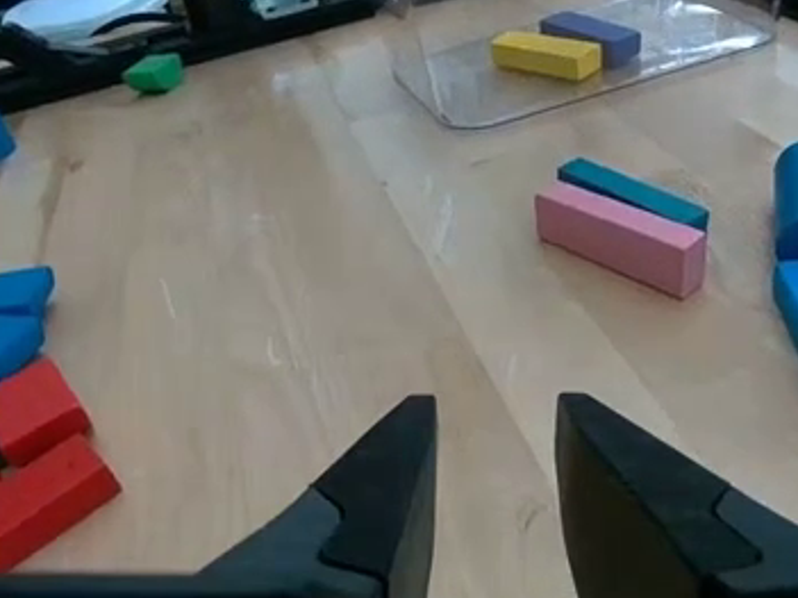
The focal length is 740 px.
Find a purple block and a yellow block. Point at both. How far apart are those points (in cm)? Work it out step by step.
Purple block: at (594, 35), depth ~ 46.7 cm
Yellow block: at (546, 53), depth ~ 46.3 cm
Offset in the image plane ~ 3.4 cm
Depth offset = 46.7 - 46.3 = 0.4 cm
Total distance = sqrt(offset in the image plane**2 + depth offset**2) = sqrt(3.4**2 + 0.4**2) = 3.4 cm
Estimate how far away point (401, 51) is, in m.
0.470
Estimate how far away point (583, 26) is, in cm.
47.7
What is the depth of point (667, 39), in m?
0.465
